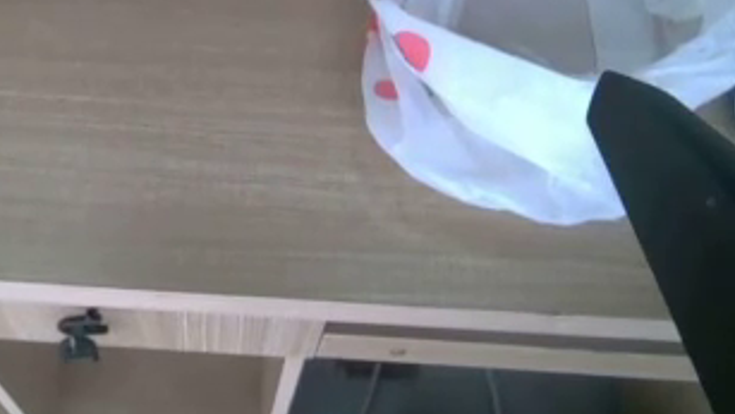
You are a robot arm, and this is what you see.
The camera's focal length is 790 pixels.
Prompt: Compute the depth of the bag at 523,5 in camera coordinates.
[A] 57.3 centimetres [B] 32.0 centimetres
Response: [A]

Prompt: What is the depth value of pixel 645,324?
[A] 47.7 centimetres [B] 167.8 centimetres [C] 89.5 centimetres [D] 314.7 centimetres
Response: [A]

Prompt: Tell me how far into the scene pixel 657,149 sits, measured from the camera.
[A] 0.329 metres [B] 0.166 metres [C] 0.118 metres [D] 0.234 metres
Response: [C]

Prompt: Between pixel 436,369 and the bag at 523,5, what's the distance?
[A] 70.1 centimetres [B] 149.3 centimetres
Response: [A]

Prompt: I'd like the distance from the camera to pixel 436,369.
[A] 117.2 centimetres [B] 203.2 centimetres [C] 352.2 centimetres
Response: [A]

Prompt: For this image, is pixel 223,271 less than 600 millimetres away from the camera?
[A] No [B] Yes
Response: [B]

